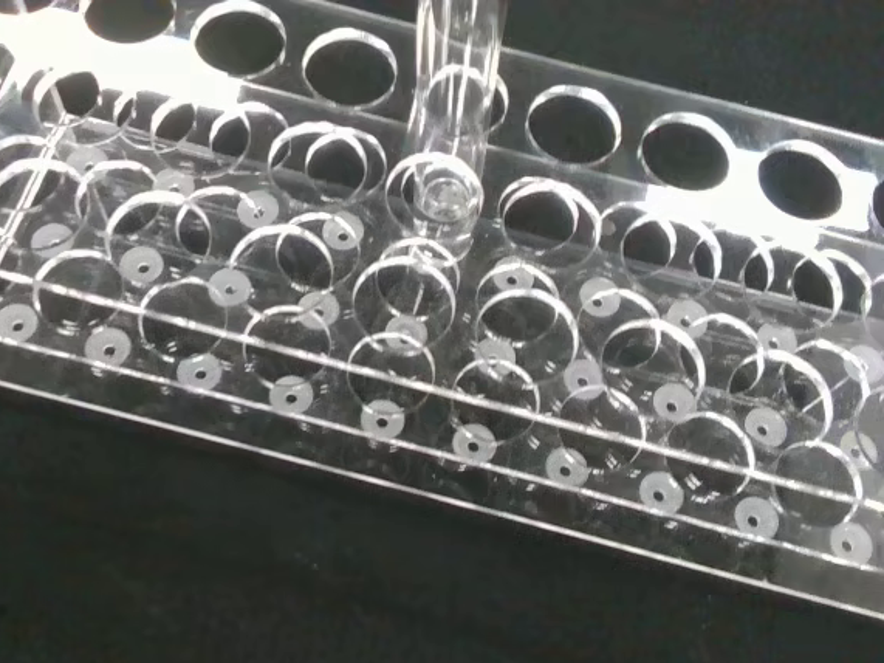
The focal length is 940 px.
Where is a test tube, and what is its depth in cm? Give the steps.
Position in the image: (448, 109)
Edges: (414, 106), (489, 117)
Size in the image = sqrt((489 - 414)^2 + (117 - 106)^2) = 76 px
Real size ≈ 1.6 cm
Depth = focal length * real size / size in the image = 940 * 1.6 / 76 = 19.8 cm
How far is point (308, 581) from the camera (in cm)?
22.6
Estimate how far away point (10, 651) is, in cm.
21.6
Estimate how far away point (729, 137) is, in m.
0.197
